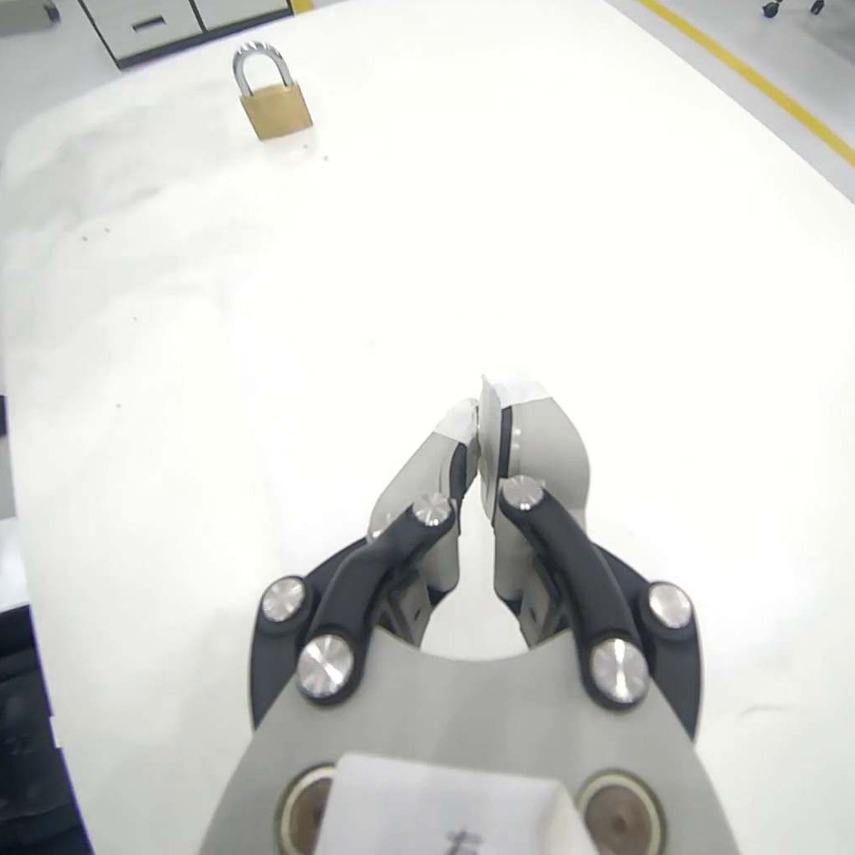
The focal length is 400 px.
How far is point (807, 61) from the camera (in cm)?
167.6
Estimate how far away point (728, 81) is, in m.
1.577
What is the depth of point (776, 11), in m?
1.829
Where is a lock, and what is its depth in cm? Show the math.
Pixel: (272, 101)
Edges: (239, 100), (293, 79)
Span in pixels = √((293 - 239)² + (100 - 79)²) = 58 px
Real span ≈ 4.3 cm
Distance = focal length × real span / span in pixels = 400 × 4.3 / 58 = 29.7 cm
